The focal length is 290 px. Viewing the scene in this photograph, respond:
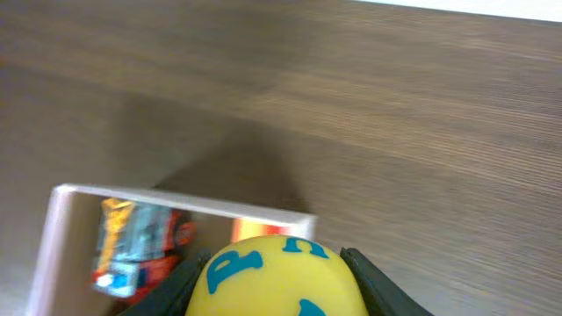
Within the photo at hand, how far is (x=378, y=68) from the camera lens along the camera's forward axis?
276 millimetres

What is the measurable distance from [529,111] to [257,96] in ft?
0.805

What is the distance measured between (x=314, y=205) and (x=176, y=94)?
0.200 metres

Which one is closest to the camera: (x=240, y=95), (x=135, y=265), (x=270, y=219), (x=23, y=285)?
(x=270, y=219)

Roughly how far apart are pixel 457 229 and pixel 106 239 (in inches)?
11.53

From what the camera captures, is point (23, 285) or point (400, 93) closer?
point (400, 93)

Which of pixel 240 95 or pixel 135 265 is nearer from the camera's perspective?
pixel 135 265

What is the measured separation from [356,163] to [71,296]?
269 mm

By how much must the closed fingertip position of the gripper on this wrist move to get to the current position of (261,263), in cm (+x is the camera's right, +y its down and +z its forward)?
(-0.4, -0.8, -2.2)

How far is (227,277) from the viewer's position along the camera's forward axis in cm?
7.1

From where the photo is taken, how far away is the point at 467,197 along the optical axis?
0.794 feet

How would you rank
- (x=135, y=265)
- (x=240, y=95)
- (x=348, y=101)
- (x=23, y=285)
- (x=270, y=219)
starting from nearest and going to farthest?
(x=270, y=219) → (x=135, y=265) → (x=348, y=101) → (x=240, y=95) → (x=23, y=285)

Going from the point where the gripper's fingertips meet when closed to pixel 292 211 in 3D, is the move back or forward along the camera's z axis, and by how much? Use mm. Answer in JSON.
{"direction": "forward", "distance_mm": 180}

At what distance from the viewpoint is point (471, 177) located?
244 millimetres

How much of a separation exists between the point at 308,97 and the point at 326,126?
0.035 m

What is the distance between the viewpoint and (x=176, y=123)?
320mm

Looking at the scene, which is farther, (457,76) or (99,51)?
(99,51)

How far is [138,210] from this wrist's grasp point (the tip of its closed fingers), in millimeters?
183

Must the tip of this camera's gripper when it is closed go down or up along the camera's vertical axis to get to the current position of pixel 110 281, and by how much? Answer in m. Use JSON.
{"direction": "down", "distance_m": 0.066}

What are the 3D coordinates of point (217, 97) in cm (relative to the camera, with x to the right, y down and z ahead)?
(-6.7, -6.5, 31.2)

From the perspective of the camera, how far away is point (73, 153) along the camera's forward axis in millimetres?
349

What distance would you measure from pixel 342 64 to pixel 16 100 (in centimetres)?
43.4

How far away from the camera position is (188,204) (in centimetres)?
19.2

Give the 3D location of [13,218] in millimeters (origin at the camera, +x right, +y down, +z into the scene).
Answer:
(-334, 77, 356)

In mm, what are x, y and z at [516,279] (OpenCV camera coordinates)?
(190, 98, 226)

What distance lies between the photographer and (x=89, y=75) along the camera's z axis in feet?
1.185

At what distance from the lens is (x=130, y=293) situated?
0.226m
